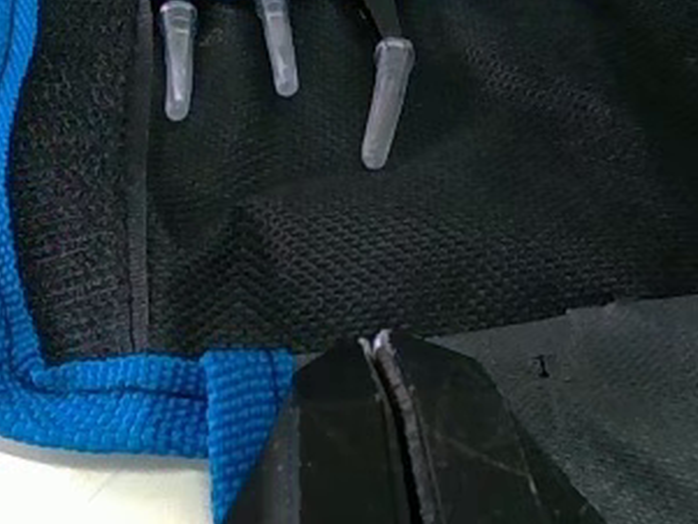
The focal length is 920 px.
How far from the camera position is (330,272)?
11.3 centimetres

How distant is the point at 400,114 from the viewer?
0.13 metres

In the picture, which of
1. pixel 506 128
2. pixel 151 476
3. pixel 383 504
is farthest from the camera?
pixel 506 128

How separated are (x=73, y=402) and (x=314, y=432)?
44 millimetres

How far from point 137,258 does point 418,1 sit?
2.62 inches

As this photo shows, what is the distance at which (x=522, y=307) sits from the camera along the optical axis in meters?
0.11

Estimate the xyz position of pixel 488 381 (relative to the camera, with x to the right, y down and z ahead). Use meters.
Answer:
(0.012, 0.011, 0.081)

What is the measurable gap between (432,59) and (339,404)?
0.08 metres

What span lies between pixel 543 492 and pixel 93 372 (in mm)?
58

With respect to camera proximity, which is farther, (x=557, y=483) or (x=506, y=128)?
(x=506, y=128)

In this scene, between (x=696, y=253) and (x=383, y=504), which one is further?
(x=696, y=253)

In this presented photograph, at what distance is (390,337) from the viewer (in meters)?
0.09

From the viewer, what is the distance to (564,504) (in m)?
0.07

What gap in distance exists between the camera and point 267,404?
100mm

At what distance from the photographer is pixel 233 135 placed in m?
0.13

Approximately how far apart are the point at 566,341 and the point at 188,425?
0.04 m

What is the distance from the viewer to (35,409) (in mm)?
104

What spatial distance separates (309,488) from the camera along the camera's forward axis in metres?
0.07

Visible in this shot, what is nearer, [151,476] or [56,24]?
[151,476]

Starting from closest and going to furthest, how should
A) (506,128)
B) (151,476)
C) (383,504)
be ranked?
(383,504) < (151,476) < (506,128)

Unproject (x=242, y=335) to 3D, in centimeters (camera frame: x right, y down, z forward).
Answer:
(-1.3, 0.9, 10.8)

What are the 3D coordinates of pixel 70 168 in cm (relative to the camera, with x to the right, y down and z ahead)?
(-3.8, -1.3, 12.2)

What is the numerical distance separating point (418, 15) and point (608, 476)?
3.21 inches
